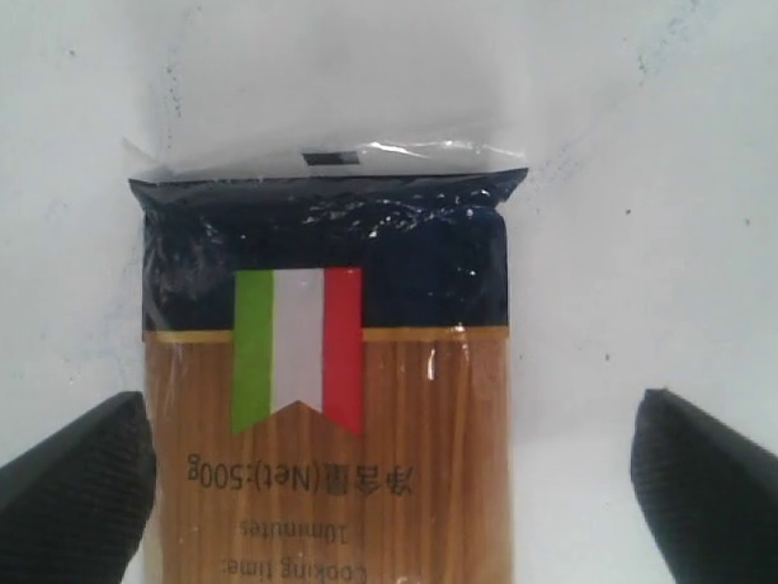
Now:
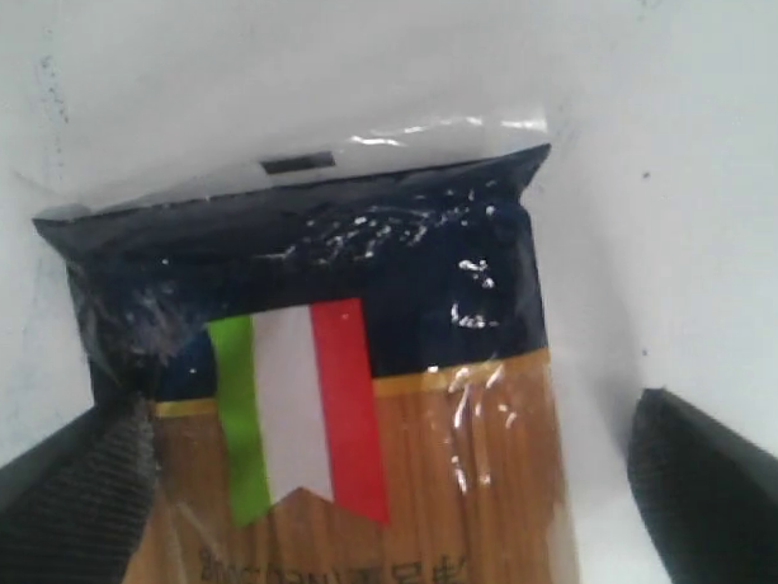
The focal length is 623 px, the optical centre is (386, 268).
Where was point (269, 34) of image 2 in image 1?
[323, 59]
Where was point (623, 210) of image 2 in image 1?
[583, 227]
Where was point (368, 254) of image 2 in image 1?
[372, 235]
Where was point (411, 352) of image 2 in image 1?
[395, 311]
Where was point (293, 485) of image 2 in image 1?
[292, 399]
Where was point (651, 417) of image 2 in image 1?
on the gripper
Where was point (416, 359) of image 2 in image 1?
[399, 317]
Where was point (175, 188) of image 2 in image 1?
[236, 170]
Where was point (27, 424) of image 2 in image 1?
[99, 339]
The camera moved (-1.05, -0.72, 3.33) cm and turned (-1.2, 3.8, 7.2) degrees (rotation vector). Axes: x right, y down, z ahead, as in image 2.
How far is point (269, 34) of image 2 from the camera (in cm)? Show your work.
Same point in image 1: (323, 59)
Lens distortion: small
Corrected for the turn = (323, 59) rotated by (1.2, -3.8, -7.2) degrees = (253, 55)
Parallax in y = 55 - 34 = 21 px
Pixels from centre = 55 - 268 = -213 px
Depth = (focal length * move down - pixels from centre * move ahead) / parallax = (623 * (-0.72) - (-213) * 3.33) / 21 = (-448.56 - (-709.29)) / 21 = 260.73 / 21 = 12.4 cm
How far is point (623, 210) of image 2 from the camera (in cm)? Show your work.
Same point in image 1: (583, 227)
Lens distortion: small
Corrected for the turn = (583, 227) rotated by (1.2, -3.8, -7.2) degrees = (532, 193)
Parallax in x = 532 - 623 = -91 px
Pixels from centre = 532 - 386 = 146 px
Depth = (focal length * move right - pixels from centre * move ahead) / parallax = (623 * (-1.05) - 146 * 3.33) / (-91) = (-654.15 - 486.18) / (-91) = -1140.33 / (-91) = 12.5 cm
